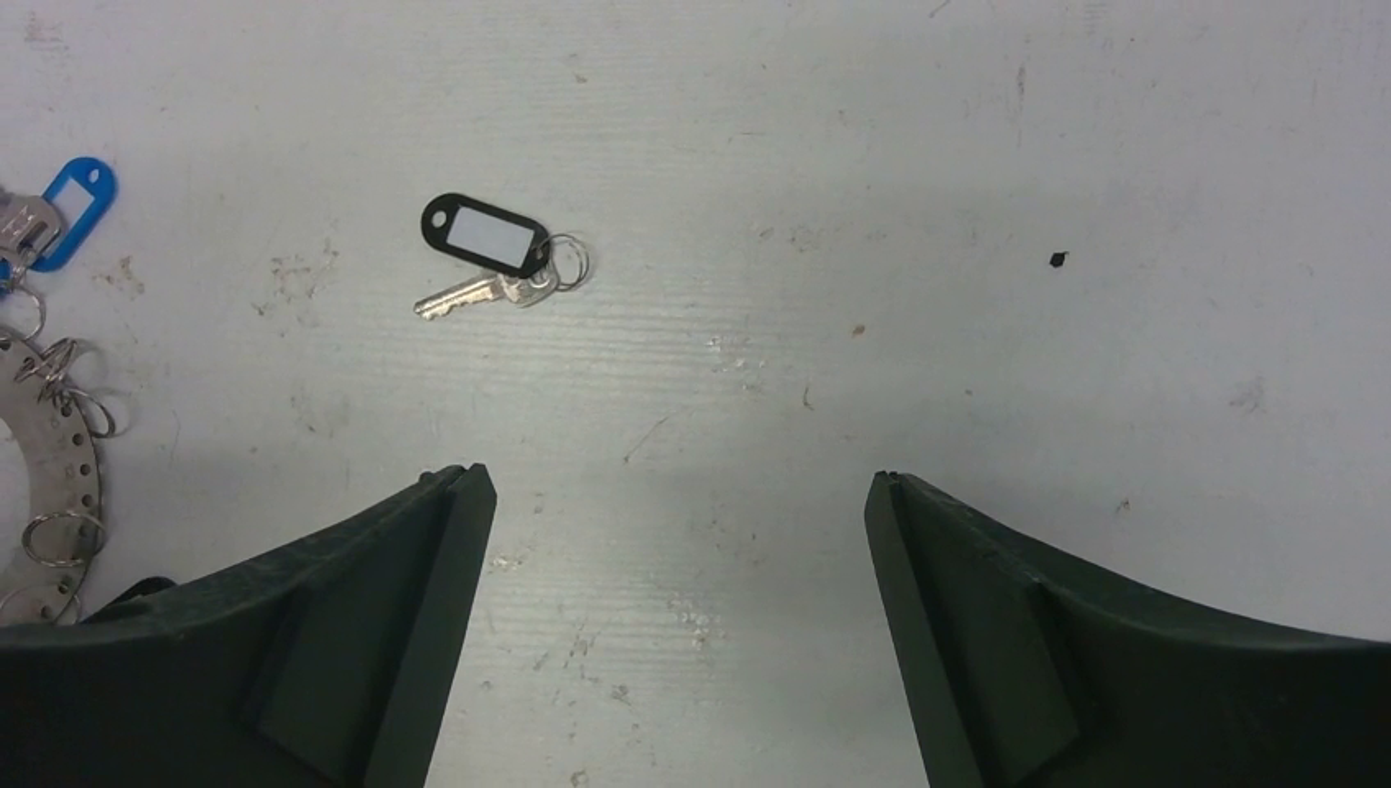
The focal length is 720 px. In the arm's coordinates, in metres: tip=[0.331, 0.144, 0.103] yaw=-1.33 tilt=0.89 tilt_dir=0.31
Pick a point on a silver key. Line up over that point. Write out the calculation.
Silver key: at (489, 288)
Spot straight below the gripper: (704, 449)
Gap right in the picture ≈ -0.076 m
Gap up in the picture ≈ 0.057 m
Picture right, in the arm's axes = (cos(yaw), sin(yaw)) = (cos(-1.33), sin(-1.33)) = (0.238, -0.971)
Picture up, in the arm's axes = (-sin(yaw), cos(yaw)) = (0.971, 0.238)
Move = gap right × picture right + gap up × picture up = -0.076 × (0.238, -0.971) + 0.057 × (0.971, 0.238) = (0.037, 0.087) m
Goal = tip + move = (0.331, 0.144) + (0.037, 0.087) = (0.368, 0.231) m
Distance to move = √(0.037² + 0.087²) = 0.095 m
Lined up before moving (within 0.02 m)? 0.095 ≥ 0.02, so no
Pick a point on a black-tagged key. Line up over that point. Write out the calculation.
Black-tagged key: at (479, 233)
Spot straight below the gripper: (704, 449)
Gap right in the picture ≈ -0.079 m
Gap up in the picture ≈ 0.076 m
Picture right, in the arm's axes = (cos(yaw), sin(yaw)) = (cos(-1.33), sin(-1.33)) = (0.238, -0.971)
Picture up, in the arm's axes = (-sin(yaw), cos(yaw)) = (0.971, 0.238)
Move = gap right × picture right + gap up × picture up = -0.079 × (0.238, -0.971) + 0.076 × (0.971, 0.238) = (0.055, 0.095) m
Goal = tip + move = (0.331, 0.144) + (0.055, 0.095) = (0.386, 0.239) m
Distance to move = √(0.055² + 0.095²) = 0.110 m
Lined up before moving (within 0.02 m)? 0.110 ≥ 0.02, so no
